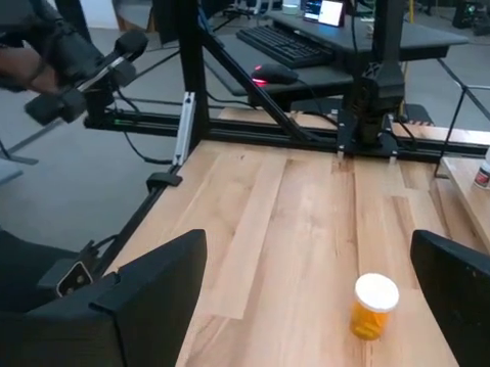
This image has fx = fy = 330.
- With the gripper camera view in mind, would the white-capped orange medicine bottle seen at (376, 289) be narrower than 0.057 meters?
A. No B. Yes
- B. Yes
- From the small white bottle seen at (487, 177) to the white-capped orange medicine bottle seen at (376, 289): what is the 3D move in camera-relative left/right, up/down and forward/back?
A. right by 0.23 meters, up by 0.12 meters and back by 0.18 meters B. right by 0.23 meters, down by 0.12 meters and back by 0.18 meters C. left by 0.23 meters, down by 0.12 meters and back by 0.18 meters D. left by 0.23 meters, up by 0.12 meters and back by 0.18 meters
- C. left by 0.23 meters, down by 0.12 meters and back by 0.18 meters
